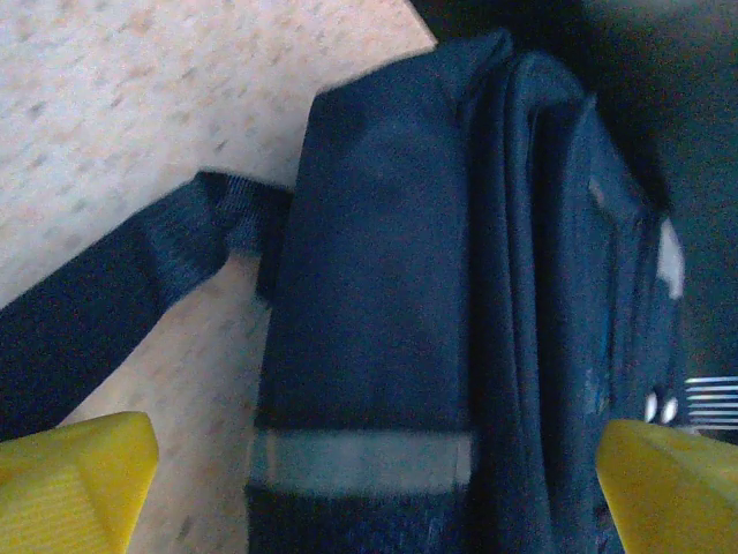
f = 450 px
- the dark strap at pixel column 104, row 312 z distance from camera: 11.1cm
- sensor-to-surface at column 438, row 152 distance: 11.3cm
- depth of the surface at column 174, row 339: 12.8cm
- d(the surface at column 218, row 402, the dark strap at pixel column 104, row 312): 4.2cm
- viewer distance to the surface at column 659, row 461: 7.5cm
- nearer the camera, the surface at column 409, row 170 or the surface at column 218, row 402: the surface at column 409, row 170
- estimated depth of the surface at column 171, row 455: 12.2cm
- the surface at column 659, row 461 to the surface at column 174, row 339 dist: 11.8cm
